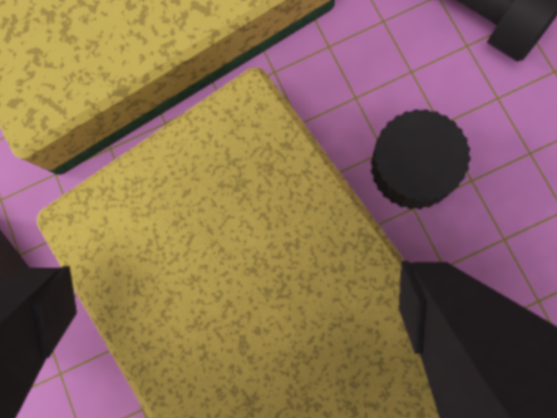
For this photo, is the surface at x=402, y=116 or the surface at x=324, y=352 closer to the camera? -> the surface at x=324, y=352
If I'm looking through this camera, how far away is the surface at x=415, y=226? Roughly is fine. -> about 168 millimeters
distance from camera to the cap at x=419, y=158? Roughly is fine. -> about 155 millimeters
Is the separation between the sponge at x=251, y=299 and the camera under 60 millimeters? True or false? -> false
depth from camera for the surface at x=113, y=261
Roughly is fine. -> about 143 millimeters
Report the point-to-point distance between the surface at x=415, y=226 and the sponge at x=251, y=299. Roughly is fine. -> about 58 millimeters
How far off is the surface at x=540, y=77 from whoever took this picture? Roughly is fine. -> about 172 millimeters
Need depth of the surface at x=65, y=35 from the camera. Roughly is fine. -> about 160 millimeters
